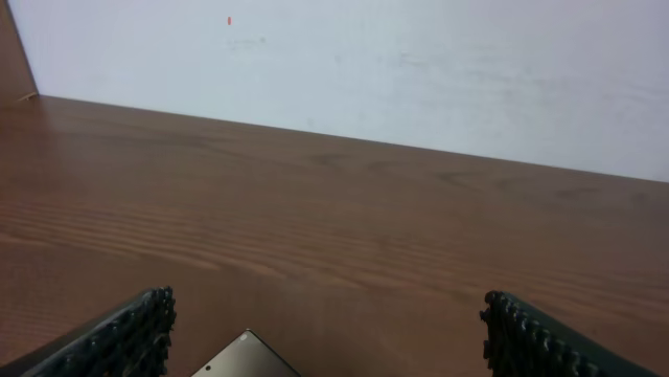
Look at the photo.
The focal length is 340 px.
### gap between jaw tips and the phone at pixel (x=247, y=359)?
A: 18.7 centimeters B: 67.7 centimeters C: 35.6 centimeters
A: 18.7 centimeters

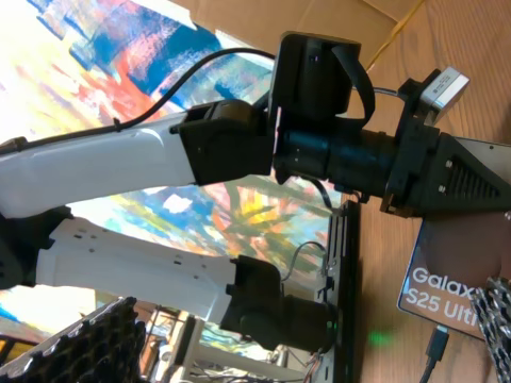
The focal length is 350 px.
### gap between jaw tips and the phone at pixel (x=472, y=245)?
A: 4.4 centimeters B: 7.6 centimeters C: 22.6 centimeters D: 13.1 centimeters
C: 22.6 centimeters

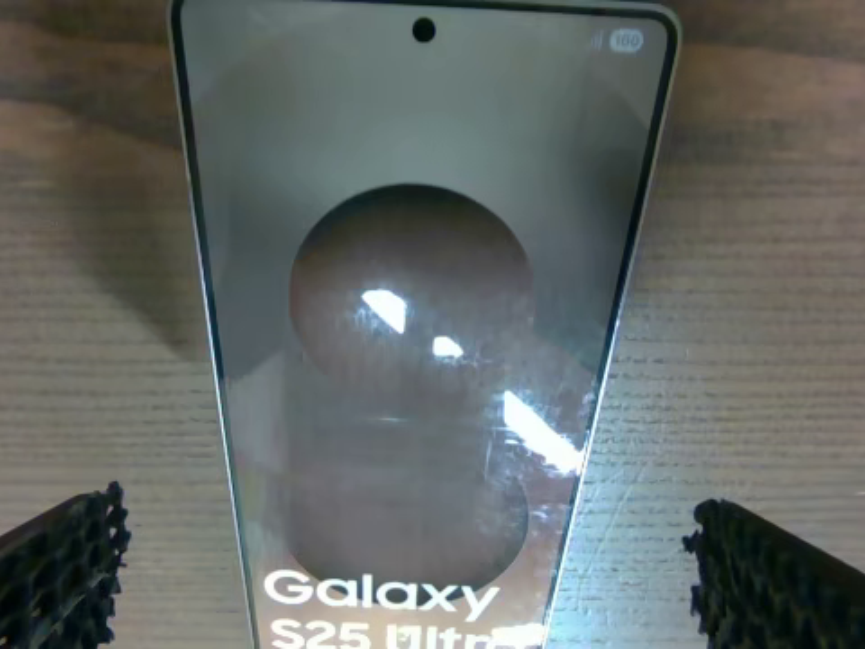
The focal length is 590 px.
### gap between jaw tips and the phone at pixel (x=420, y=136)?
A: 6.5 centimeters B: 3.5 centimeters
A: 6.5 centimeters

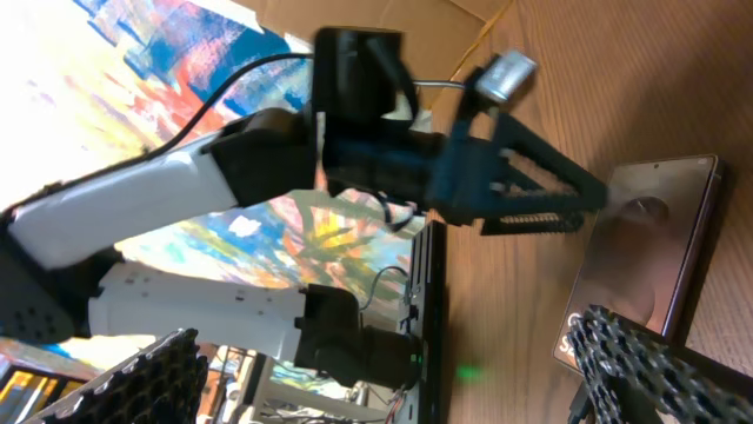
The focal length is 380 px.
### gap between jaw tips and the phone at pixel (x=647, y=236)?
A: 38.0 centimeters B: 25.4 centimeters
B: 25.4 centimeters

